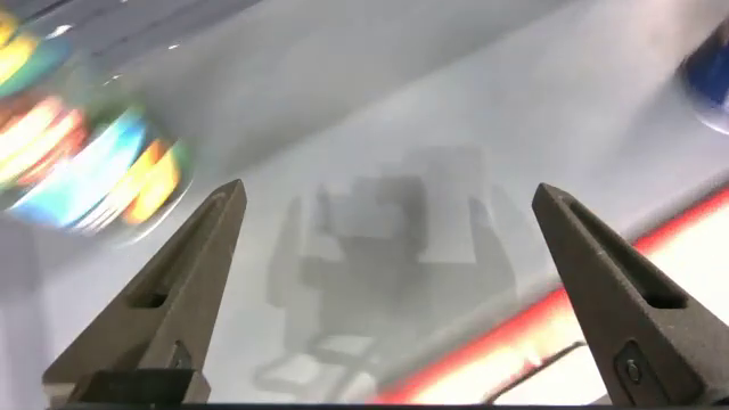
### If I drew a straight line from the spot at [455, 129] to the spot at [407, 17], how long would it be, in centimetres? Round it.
10 centimetres

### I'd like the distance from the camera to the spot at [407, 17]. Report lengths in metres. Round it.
0.27 metres

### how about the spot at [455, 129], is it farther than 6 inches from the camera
yes

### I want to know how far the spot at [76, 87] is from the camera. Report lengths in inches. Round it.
6 inches

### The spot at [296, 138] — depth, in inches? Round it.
10 inches

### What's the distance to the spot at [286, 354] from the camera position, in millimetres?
197 millimetres

